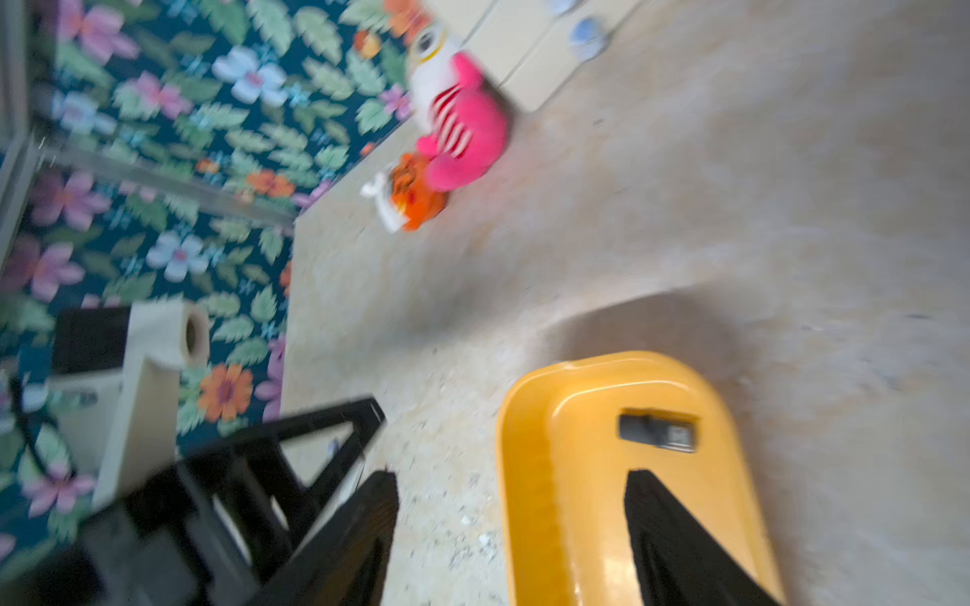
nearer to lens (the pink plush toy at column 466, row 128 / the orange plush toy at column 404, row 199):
The pink plush toy.
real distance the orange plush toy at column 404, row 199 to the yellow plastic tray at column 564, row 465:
327 mm.
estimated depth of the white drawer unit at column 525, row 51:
333 mm.
